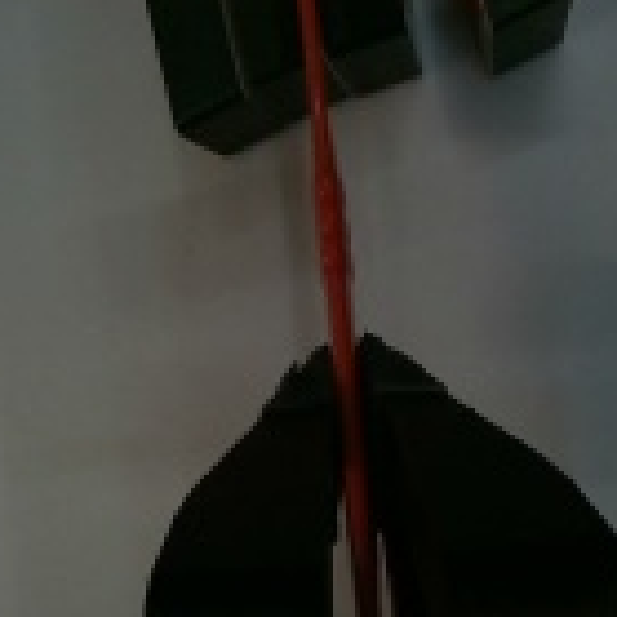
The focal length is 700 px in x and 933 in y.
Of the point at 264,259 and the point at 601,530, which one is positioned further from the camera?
the point at 264,259

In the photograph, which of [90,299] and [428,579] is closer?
[428,579]

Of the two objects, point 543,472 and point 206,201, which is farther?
point 206,201

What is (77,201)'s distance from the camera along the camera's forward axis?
242mm

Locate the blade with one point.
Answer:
[330, 228]

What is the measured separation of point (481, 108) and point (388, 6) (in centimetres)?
4.4

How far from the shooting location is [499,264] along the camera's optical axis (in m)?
0.201

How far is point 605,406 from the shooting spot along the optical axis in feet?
0.631

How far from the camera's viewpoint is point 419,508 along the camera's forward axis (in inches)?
3.30

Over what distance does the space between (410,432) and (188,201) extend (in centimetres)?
14.7

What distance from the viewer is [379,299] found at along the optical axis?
21.1 centimetres

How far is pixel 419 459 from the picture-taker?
0.303 feet

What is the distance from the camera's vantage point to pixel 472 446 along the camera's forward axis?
94 mm

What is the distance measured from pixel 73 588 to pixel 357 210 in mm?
138

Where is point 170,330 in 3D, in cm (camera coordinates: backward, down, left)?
(-23.2, 0.6, 4.6)

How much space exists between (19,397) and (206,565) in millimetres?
197

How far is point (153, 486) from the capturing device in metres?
0.233

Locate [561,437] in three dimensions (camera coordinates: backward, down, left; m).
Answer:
(-0.196, 0.027, -0.072)
